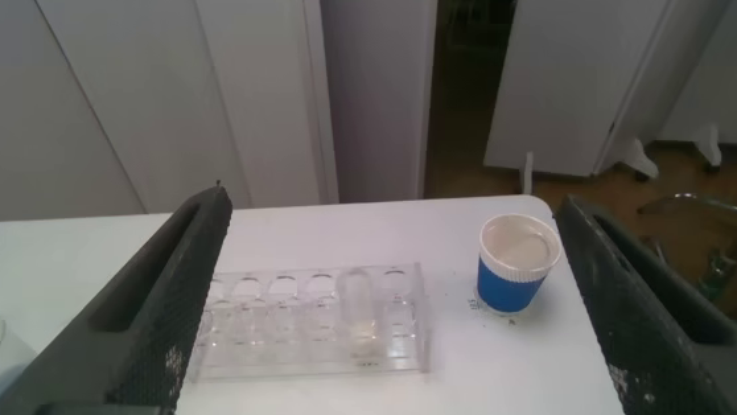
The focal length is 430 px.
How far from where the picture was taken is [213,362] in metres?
0.421

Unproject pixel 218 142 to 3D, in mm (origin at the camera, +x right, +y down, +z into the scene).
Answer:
(-471, -204, 1342)

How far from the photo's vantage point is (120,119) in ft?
4.264

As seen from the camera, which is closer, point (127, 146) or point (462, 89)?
point (127, 146)

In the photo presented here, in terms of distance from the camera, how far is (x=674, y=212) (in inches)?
59.38

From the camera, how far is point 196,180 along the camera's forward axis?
1460mm

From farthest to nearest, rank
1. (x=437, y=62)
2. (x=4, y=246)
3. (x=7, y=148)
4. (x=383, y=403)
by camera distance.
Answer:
(x=437, y=62), (x=7, y=148), (x=4, y=246), (x=383, y=403)

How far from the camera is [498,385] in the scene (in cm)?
40.0

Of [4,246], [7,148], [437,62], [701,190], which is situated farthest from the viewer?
[437,62]

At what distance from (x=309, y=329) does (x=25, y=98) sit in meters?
1.238

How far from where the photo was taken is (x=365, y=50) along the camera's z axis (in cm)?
109.1

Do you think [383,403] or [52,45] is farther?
[52,45]

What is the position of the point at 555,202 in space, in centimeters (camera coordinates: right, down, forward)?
(67.9, -1.5, 157.5)

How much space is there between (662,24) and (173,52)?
1351 mm

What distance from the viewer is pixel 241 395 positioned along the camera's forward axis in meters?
0.398

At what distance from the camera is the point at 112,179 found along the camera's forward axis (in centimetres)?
142.0

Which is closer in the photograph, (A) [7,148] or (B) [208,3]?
(B) [208,3]

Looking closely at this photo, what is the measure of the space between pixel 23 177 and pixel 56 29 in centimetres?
45.9

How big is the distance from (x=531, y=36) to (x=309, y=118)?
2.572 feet

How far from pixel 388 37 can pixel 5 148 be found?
1.122m

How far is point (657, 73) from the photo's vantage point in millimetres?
1384

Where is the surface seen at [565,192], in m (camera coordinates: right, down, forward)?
(0.734, -0.055, 1.613)

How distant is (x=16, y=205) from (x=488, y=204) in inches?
56.22
